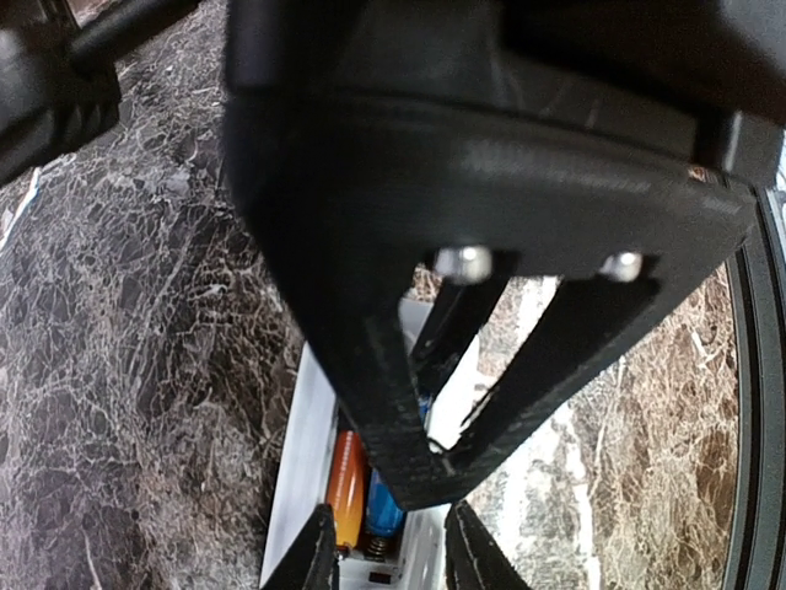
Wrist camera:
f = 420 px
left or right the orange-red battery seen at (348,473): left
